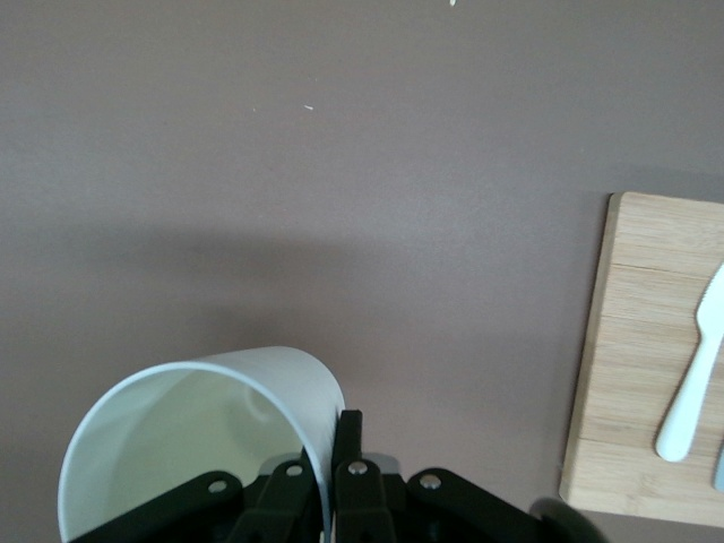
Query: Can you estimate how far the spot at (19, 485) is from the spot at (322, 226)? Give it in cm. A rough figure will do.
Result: 30 cm.
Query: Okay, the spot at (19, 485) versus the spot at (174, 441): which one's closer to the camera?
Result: The spot at (174, 441).
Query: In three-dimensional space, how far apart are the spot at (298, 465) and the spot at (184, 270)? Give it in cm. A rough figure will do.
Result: 24 cm.
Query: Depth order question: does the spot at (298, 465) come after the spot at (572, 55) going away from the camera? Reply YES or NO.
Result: NO.
